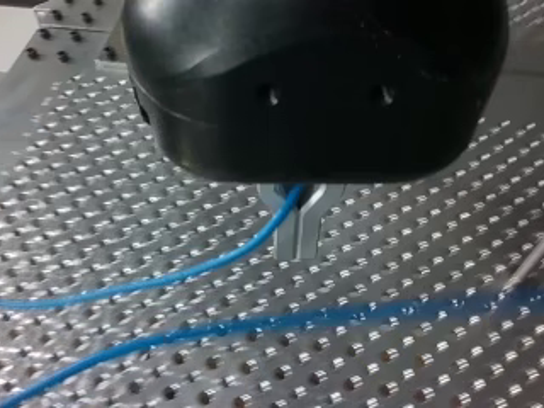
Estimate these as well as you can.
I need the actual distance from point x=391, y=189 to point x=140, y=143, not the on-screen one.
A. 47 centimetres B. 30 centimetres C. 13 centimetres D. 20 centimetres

D

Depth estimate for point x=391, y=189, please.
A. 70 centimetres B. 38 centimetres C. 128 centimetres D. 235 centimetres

B

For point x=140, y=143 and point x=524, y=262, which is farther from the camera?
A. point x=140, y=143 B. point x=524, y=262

A

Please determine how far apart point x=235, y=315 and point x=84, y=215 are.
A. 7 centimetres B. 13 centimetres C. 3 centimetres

B

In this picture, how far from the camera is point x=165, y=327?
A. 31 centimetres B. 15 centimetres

A

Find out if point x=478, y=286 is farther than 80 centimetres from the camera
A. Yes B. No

B

